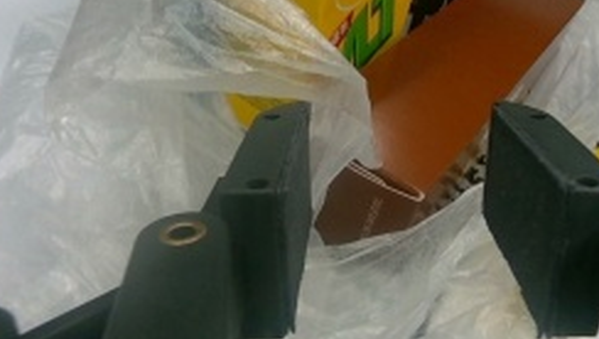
The camera's distance to the spot at 428,305 is greater than its distance to the spot at 514,202 by 72 mm.
The camera sees the spot at 386,160 at a depth of 163 mm.
The straight-line distance between the spot at 514,202 and the spot at 386,291 is 77 mm.
The real-world distance between the spot at 509,148 and the spot at 202,286 is approximately 60 mm.
From the lens, the spot at 386,291 is about 162 mm away.
The spot at 509,148 has a depth from the camera of 95 mm.
